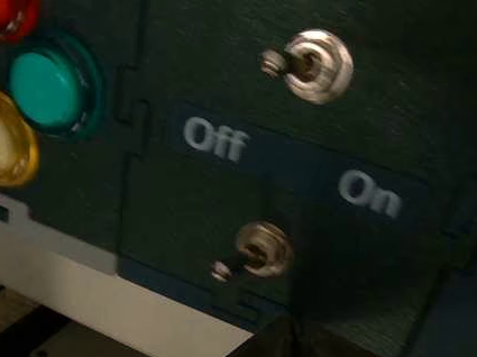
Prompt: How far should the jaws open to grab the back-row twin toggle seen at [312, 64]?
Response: Close to 1.9cm.

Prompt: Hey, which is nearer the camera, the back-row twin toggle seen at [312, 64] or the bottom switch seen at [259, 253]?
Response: That would be the back-row twin toggle.

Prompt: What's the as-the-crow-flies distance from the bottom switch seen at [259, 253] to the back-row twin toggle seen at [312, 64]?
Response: My estimate is 5.6cm.

